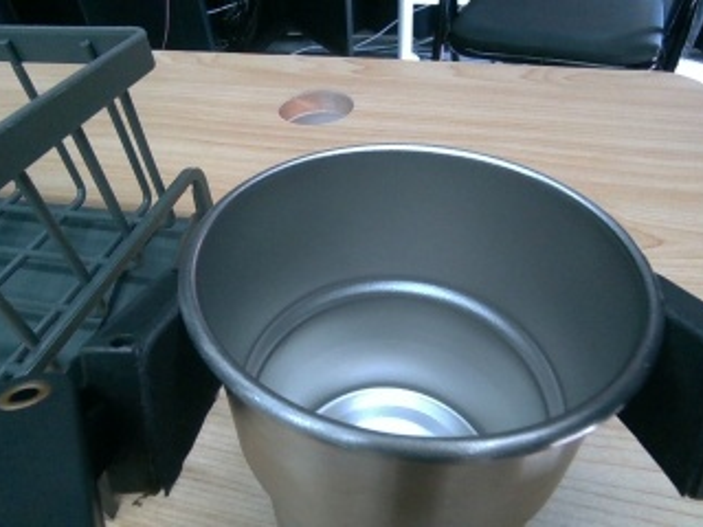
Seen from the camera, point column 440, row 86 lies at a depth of 0.328 m.
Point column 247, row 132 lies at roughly 0.297 m from the camera.
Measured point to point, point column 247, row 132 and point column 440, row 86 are 0.136 m apart.
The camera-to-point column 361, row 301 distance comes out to 0.127 m.
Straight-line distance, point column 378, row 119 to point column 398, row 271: 0.197 m.
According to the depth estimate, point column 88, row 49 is 0.133 m from the camera.
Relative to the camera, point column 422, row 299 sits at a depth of 0.126 m.
